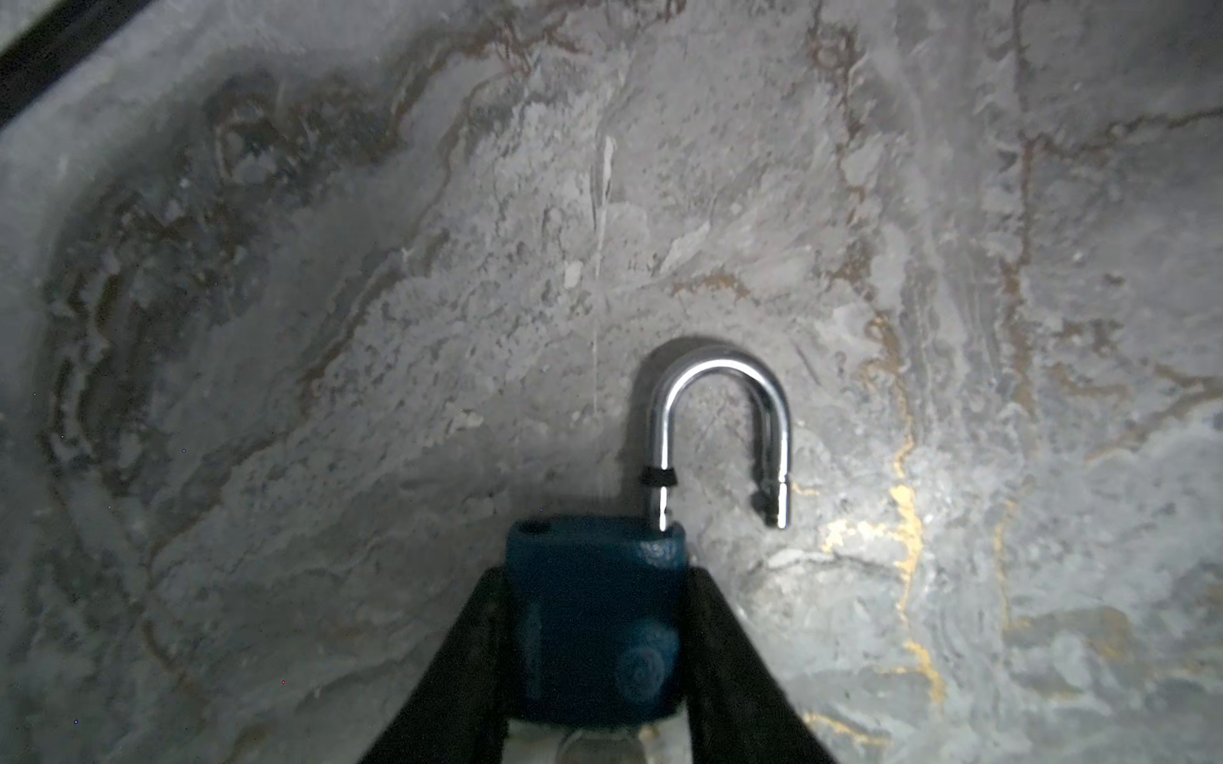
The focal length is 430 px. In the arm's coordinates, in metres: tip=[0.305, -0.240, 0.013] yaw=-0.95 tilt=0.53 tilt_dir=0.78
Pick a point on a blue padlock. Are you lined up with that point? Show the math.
Blue padlock: pixel (592, 571)
Going straight down, the gripper lands at: (597, 605)
Error right in the image ~ 0.000 m
Error up in the image ~ 0.011 m
Image right, in the arm's axes = (cos(yaw), sin(yaw)) = (cos(-0.95), sin(-0.95)) = (0.582, -0.813)
Image up, in the arm's axes = (-sin(yaw), cos(yaw)) = (0.813, 0.582)
Move = error right * image right + error up * image up = 0.000 * (0.582, -0.813) + 0.011 * (0.813, 0.582) = (0.009, 0.006) m
New position = tip + move = (0.305, -0.240) + (0.009, 0.006) = (0.314, -0.234) m
Distance to move = sqrt(0.009**2 + 0.006**2) = 0.011 m
Lined up (within 0.02 m)? 0.011 < 0.02, so yes
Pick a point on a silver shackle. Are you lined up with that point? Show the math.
Silver shackle: pixel (711, 359)
Going straight down, the gripper lands at: (597, 605)
Error right in the image ~ 0.025 m
Error up in the image ~ 0.051 m
Image right, in the arm's axes = (cos(yaw), sin(yaw)) = (cos(-0.95), sin(-0.95)) = (0.582, -0.813)
Image up, in the arm's axes = (-sin(yaw), cos(yaw)) = (0.813, 0.582)
Move = error right * image right + error up * image up = 0.025 * (0.582, -0.813) + 0.051 * (0.813, 0.582) = (0.056, 0.009) m
New position = tip + move = (0.305, -0.240) + (0.056, 0.009) = (0.361, -0.231) m
Distance to move = sqrt(0.056**2 + 0.009**2) = 0.057 m
Lined up (within 0.02 m)? 0.057 >= 0.02, so no
